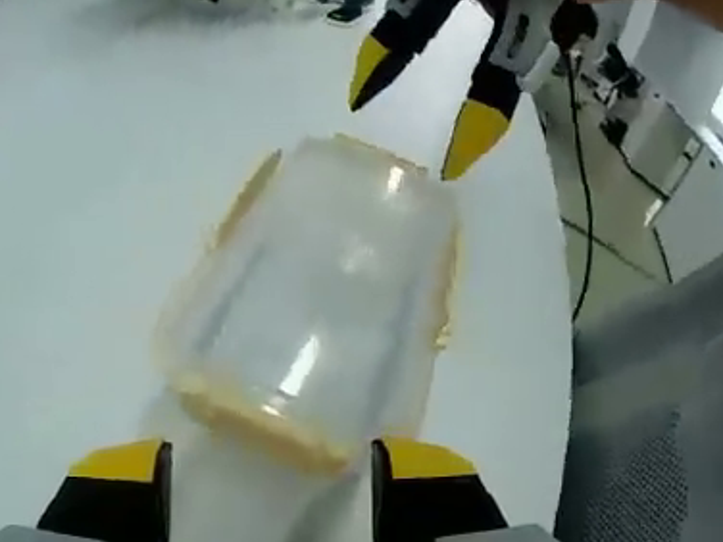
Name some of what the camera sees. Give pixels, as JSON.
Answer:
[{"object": "clear plastic food container", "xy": [310, 304]}, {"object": "grey chair", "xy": [683, 419]}]

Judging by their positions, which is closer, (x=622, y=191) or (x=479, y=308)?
(x=479, y=308)

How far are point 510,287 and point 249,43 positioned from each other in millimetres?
447

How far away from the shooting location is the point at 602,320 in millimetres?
318

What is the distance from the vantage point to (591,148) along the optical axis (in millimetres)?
2931

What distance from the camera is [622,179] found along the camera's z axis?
9.186ft

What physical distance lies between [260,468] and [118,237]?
0.564ft

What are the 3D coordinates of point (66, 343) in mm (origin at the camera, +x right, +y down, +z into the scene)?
(-160, 43, 179)

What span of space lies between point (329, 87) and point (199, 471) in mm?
422

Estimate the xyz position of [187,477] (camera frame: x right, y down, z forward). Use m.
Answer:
(-0.079, 0.101, 0.164)

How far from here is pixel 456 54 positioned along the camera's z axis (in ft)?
2.287

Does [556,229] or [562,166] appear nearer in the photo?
[556,229]

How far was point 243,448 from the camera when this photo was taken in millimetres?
183

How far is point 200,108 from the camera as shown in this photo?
34.8 cm

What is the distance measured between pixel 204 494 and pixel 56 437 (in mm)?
81

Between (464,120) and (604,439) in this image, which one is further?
(604,439)

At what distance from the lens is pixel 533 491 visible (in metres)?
0.217

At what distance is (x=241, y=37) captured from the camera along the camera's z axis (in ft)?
1.595
